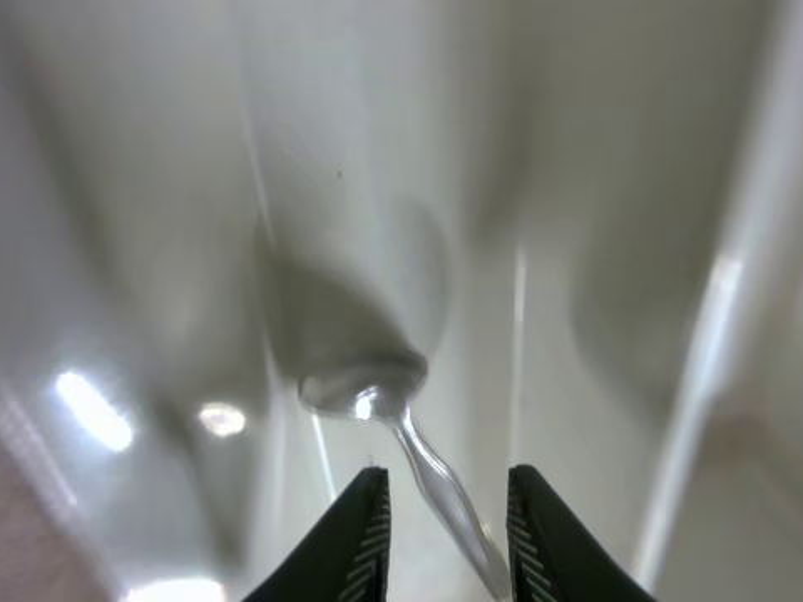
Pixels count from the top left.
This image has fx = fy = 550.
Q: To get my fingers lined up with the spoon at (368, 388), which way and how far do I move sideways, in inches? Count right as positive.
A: -0.8
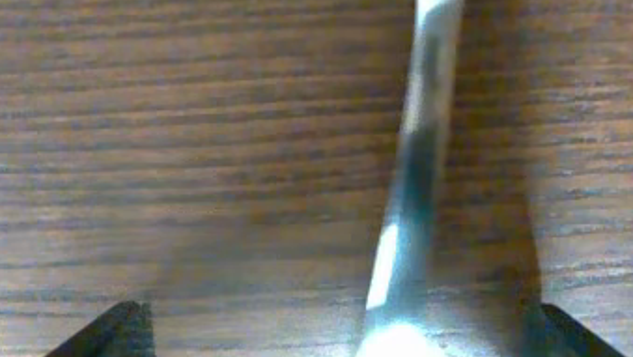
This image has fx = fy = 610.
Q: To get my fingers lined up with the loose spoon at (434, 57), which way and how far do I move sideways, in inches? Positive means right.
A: +0.6
